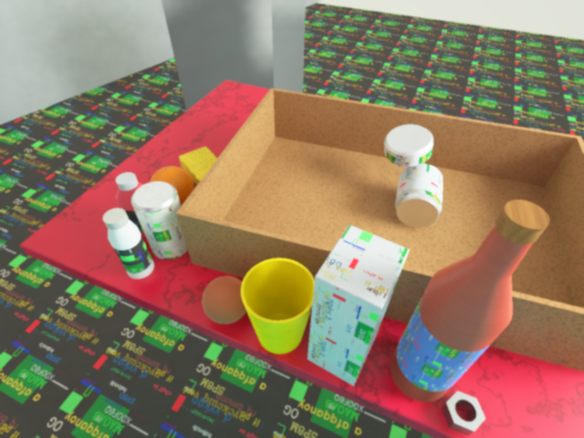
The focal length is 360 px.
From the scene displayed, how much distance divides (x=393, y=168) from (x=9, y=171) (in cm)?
244.4

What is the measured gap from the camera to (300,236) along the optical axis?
2.097ft

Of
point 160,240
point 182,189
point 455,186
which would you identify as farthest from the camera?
point 455,186

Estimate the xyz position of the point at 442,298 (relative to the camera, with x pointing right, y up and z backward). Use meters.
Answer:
(0.139, -0.074, -0.332)

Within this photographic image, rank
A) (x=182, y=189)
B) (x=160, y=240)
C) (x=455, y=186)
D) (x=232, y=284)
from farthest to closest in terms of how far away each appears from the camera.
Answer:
(x=455, y=186)
(x=182, y=189)
(x=160, y=240)
(x=232, y=284)

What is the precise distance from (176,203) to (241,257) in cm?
12.9

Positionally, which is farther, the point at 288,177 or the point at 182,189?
the point at 288,177

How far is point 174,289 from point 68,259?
7.87 inches

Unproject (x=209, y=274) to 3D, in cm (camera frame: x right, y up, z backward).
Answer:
(-13.5, -9.0, -58.7)

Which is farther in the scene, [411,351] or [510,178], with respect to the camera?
[510,178]

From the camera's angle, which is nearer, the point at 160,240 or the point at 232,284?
the point at 232,284

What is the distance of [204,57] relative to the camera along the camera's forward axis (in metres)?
1.573

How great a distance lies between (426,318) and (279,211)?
379mm

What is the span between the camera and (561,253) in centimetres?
61.5

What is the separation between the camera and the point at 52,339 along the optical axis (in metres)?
1.470

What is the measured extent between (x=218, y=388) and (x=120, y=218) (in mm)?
1056

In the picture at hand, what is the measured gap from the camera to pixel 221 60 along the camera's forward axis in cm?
154.8

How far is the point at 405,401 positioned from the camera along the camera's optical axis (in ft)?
1.492

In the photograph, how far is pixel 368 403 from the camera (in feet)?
1.521

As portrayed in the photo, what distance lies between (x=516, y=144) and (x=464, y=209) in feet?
0.527

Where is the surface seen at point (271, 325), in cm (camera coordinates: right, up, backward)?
(-2.3, -12.1, -41.1)

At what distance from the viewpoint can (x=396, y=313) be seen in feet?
1.706

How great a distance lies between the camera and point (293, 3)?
4.801 ft
